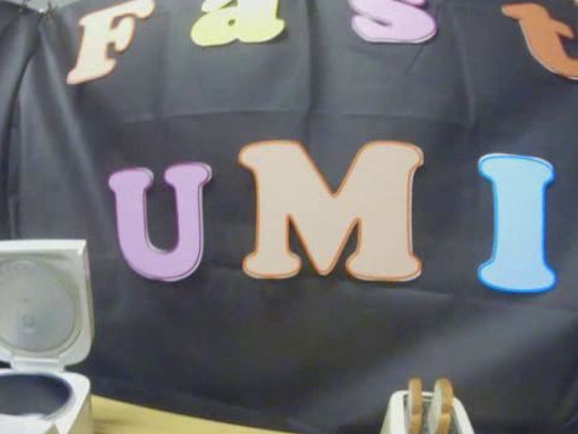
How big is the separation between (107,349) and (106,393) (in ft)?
0.526

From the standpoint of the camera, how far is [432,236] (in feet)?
2.418

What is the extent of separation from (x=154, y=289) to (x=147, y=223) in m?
0.185

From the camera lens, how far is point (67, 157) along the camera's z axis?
92.0 cm

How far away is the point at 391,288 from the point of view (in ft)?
2.467

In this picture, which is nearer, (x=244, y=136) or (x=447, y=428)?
(x=447, y=428)

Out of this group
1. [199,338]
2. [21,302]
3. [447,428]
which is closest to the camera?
[447,428]

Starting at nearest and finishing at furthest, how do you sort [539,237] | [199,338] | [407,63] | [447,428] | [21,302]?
1. [447,428]
2. [21,302]
3. [539,237]
4. [407,63]
5. [199,338]

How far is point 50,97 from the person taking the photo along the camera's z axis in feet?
3.072

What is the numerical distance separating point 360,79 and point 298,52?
0.487 feet

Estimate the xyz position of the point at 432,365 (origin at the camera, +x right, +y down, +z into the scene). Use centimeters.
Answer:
(30.9, 32.3, 71.2)

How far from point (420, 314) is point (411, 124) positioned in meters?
0.430

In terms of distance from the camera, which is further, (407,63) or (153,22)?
(153,22)

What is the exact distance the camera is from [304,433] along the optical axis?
2.516 ft

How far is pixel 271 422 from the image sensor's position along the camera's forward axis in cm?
79.0

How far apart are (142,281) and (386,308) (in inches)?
22.46

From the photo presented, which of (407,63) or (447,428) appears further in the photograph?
(407,63)

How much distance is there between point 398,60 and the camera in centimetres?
76.1

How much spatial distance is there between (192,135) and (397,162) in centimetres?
44.3

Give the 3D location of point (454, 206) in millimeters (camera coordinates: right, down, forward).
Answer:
(328, -41, 727)

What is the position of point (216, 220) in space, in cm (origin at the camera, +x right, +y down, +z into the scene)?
(-15.5, 0.7, 83.6)

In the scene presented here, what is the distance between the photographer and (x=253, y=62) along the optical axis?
823 mm

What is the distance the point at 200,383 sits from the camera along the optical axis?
83.7 centimetres
